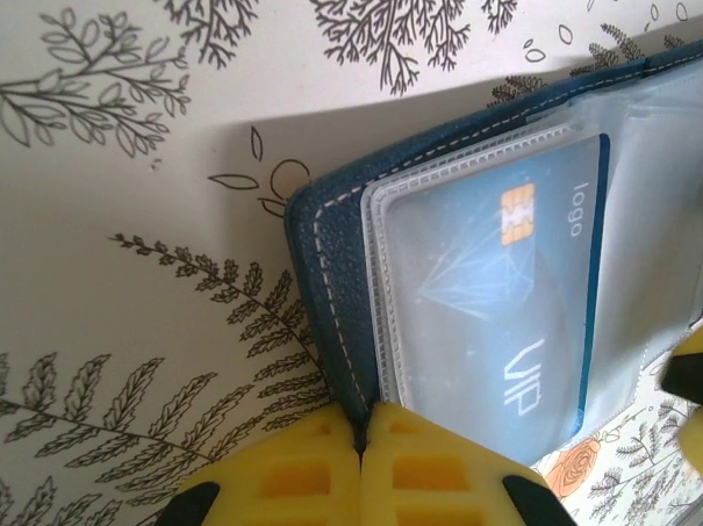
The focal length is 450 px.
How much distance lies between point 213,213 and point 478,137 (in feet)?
0.159

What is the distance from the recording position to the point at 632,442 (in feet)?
0.639

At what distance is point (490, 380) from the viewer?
10.1 centimetres

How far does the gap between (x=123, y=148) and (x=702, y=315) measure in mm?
194

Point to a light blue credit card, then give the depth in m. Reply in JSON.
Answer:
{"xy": [499, 296], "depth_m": 0.093}

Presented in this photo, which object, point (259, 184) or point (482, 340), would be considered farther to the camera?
point (482, 340)

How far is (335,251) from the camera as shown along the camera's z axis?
0.234ft

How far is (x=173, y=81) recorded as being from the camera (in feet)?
0.205

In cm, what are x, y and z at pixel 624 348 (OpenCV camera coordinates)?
(8.0, 2.5, 13.1)

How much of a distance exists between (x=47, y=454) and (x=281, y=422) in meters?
0.040

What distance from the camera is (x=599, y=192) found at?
97 millimetres

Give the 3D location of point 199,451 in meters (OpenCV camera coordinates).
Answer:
(-0.028, 0.035, 0.083)

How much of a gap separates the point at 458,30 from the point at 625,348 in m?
0.103

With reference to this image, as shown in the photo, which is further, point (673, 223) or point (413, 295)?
point (673, 223)

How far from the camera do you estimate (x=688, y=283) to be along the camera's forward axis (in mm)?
146

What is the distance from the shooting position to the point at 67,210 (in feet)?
0.199

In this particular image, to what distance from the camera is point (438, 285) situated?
0.084 m

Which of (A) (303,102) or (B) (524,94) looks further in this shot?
(B) (524,94)
